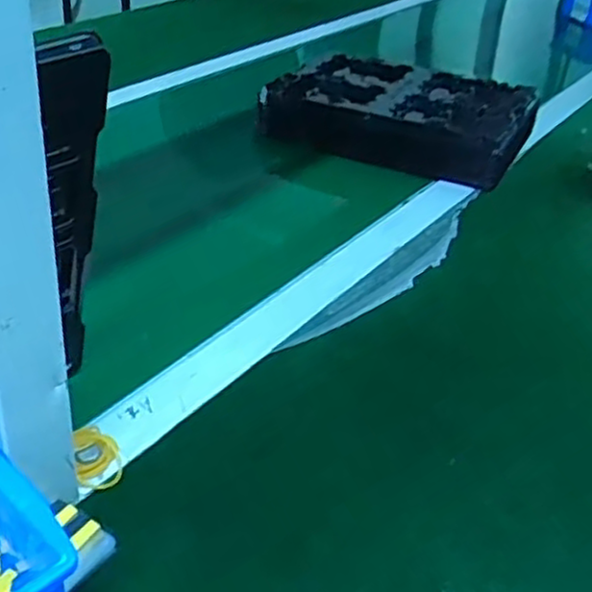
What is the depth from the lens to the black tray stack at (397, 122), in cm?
87.7
